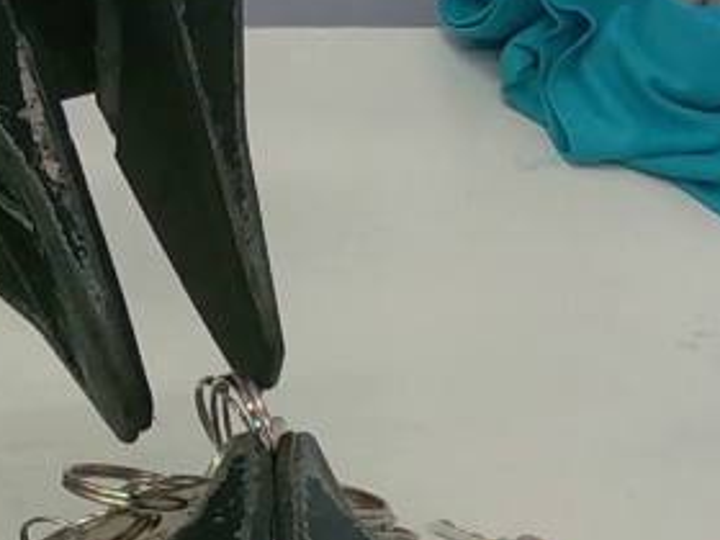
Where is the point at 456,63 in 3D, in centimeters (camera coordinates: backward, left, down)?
(-69.8, -6.4, -13.9)

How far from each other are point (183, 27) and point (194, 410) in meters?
0.29

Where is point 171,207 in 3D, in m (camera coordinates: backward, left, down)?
(-0.174, 0.033, -0.011)

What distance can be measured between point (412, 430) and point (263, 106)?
262 mm

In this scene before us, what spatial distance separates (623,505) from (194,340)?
0.651 feet

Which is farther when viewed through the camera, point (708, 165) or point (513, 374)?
point (708, 165)

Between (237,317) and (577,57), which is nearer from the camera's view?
(237,317)

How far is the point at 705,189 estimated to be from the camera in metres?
0.62

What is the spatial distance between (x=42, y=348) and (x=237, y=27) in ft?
1.01

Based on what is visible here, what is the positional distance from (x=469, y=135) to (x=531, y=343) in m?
0.18

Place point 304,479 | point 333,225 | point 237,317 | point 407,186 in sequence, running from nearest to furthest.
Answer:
point 304,479 → point 237,317 → point 333,225 → point 407,186

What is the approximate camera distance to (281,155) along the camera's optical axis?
579 mm

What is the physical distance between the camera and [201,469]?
396 millimetres

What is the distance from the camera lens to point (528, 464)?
42.8 centimetres

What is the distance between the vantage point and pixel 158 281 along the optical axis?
0.48 meters

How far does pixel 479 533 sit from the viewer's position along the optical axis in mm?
394

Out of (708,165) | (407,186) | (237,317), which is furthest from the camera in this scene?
(708,165)

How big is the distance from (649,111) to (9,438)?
1.410ft

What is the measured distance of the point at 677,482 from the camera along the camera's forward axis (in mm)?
436

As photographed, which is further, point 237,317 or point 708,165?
point 708,165

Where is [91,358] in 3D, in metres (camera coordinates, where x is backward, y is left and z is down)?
(-0.152, 0.041, 0.014)

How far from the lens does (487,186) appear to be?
587mm

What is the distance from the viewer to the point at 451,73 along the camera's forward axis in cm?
68.7
